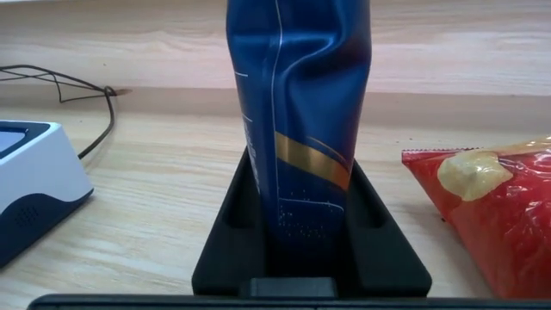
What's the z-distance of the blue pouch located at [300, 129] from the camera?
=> 64 millimetres.
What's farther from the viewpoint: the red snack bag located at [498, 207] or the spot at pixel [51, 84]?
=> The spot at pixel [51, 84].
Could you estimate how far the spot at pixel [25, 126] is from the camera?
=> 218 millimetres.
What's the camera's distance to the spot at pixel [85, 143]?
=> 348 millimetres.
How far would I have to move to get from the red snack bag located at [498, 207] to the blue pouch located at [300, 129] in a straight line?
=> 143 millimetres.
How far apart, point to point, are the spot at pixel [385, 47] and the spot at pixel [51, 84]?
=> 677 millimetres.
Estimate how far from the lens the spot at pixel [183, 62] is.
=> 510 millimetres.
